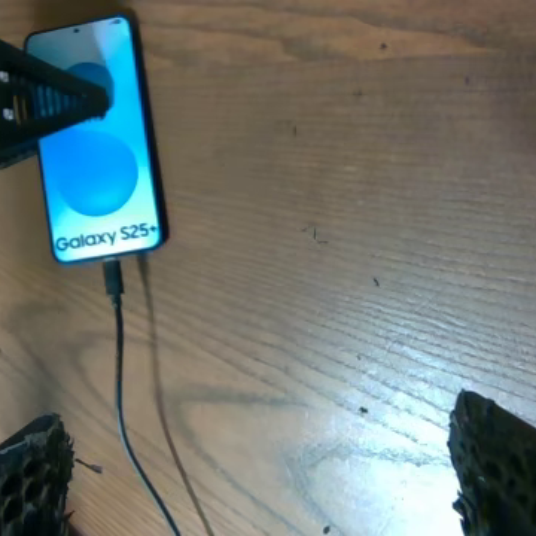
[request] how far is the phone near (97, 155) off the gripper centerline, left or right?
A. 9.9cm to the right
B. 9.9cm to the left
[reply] B
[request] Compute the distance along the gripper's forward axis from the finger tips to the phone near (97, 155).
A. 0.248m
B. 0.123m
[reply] A
